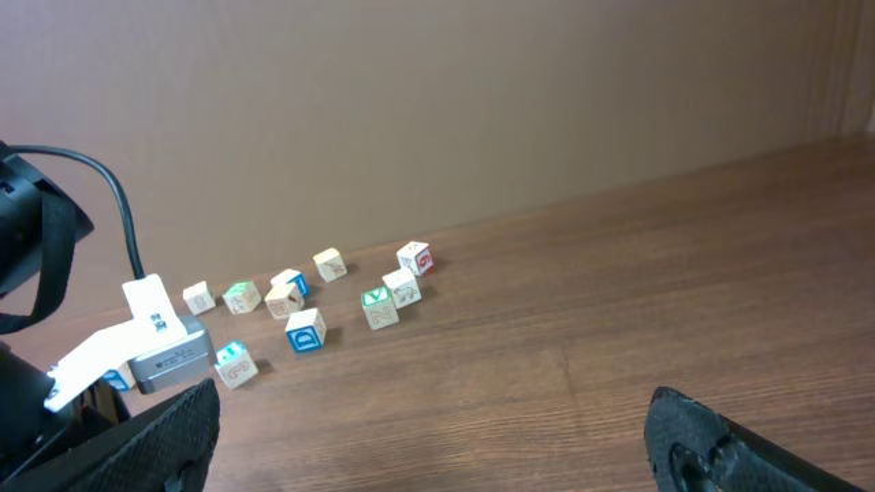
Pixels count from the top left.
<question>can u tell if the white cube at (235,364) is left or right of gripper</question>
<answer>left</answer>
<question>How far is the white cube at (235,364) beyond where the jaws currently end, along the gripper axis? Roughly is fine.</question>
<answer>27 cm</answer>
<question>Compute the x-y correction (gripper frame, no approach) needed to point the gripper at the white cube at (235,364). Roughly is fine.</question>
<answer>left: 19 cm / down: 21 cm</answer>
